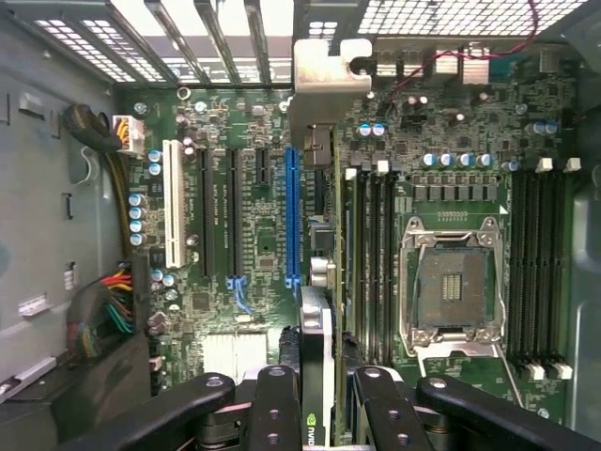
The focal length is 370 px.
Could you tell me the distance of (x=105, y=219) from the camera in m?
0.241

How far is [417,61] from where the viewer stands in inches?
9.65

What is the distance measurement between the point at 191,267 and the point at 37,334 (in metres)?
0.104

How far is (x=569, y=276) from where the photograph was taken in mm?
272

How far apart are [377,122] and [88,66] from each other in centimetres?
18.5

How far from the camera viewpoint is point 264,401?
89 mm

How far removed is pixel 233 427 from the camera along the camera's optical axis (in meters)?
0.092

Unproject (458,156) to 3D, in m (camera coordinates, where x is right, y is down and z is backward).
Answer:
(0.114, -0.053, -0.264)

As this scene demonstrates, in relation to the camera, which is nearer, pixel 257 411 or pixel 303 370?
pixel 257 411

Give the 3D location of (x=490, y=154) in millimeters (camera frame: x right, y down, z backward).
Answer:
(138, -54, -265)

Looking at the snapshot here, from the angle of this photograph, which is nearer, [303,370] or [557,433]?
[557,433]

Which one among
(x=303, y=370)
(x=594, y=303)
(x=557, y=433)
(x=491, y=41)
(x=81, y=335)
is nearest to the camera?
(x=557, y=433)

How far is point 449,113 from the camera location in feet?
0.859

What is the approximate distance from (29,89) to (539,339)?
35.1 centimetres

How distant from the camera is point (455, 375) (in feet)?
0.905

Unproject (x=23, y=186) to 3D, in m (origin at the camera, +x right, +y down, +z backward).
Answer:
(-0.127, -0.020, -0.169)

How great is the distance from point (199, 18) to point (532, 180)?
0.240 m

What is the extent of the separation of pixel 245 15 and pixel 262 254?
15.2cm

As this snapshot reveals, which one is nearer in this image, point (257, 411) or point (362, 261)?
point (257, 411)

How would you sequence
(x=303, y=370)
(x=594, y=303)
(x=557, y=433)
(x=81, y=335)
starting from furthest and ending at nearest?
1. (x=594, y=303)
2. (x=81, y=335)
3. (x=303, y=370)
4. (x=557, y=433)

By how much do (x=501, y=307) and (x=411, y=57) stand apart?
0.616 feet

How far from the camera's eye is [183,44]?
19.1 centimetres

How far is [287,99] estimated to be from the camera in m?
0.260
